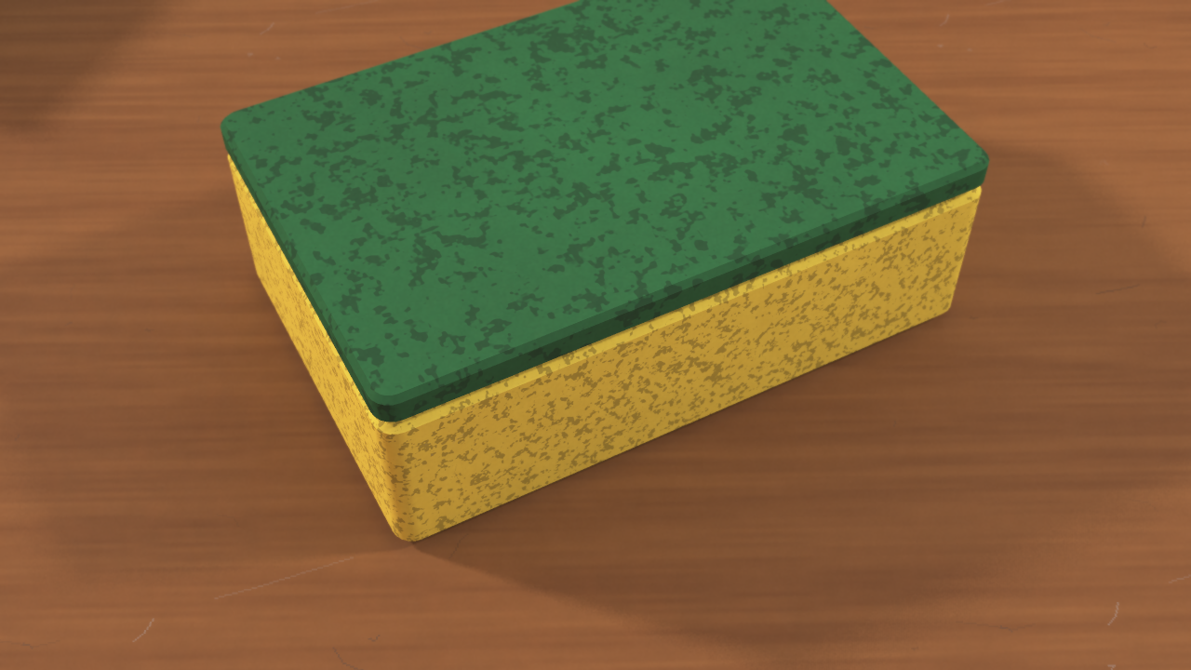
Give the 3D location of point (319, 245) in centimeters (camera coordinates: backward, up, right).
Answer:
(-23.6, 1.4, -4.4)

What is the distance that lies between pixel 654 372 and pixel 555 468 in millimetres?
24

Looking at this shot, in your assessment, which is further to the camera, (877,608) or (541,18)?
(541,18)

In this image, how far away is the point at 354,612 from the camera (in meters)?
0.236

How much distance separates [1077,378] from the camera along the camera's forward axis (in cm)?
26.8

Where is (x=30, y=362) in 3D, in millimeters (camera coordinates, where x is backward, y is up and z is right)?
(-270, -5, -104)

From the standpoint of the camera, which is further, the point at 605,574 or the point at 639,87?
the point at 639,87

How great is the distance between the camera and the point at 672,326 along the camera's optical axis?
23.6 centimetres

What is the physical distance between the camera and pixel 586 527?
0.810ft

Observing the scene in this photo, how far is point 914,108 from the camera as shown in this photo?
0.845 feet

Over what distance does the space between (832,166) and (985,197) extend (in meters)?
0.065

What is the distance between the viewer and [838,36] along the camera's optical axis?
0.271m

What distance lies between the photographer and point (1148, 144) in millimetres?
310

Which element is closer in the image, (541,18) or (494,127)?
(494,127)

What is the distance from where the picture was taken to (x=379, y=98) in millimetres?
259

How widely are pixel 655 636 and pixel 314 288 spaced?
77 millimetres

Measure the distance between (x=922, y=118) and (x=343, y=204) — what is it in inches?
3.95

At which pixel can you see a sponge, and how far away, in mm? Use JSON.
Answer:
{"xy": [594, 233], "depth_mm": 237}
